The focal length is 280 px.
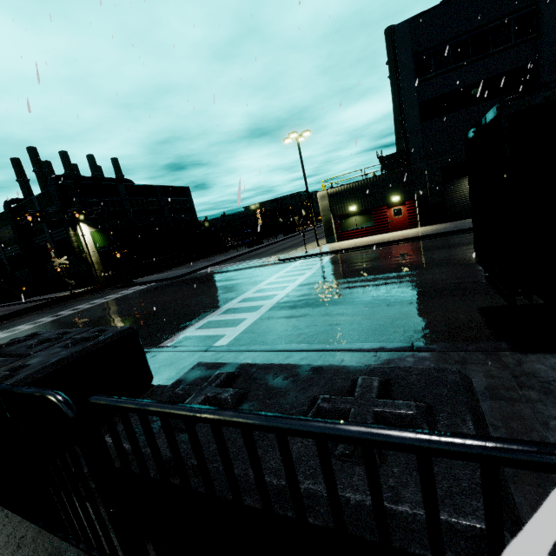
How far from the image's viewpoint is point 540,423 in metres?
3.14

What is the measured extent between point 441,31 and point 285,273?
2041 cm

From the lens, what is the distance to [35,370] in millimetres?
3115

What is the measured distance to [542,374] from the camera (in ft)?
12.7

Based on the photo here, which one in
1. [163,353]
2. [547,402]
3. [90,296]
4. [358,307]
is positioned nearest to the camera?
[547,402]

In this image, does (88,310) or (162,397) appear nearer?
(162,397)

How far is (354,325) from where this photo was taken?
7543 mm

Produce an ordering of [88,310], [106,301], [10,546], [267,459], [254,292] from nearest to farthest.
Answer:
1. [267,459]
2. [10,546]
3. [254,292]
4. [88,310]
5. [106,301]

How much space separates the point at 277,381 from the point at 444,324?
6091 mm

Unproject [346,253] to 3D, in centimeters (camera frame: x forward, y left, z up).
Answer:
(2027, -497, 180)

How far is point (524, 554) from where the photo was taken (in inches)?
9.8

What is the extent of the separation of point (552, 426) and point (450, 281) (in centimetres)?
690

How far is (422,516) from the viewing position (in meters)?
0.87

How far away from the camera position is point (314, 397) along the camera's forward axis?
1.55 metres

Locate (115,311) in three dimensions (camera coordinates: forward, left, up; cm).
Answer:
(1803, 1057, -217)

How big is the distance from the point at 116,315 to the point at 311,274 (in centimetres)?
1169

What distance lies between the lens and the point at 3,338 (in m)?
17.5

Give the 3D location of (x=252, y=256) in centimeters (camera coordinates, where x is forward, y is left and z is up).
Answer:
(3428, 316, 262)

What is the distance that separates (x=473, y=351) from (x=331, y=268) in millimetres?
11249

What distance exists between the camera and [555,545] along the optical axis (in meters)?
1.49

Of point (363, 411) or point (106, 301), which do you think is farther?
point (106, 301)

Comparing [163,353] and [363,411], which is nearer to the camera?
[363,411]

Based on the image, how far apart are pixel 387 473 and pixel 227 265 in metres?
30.5
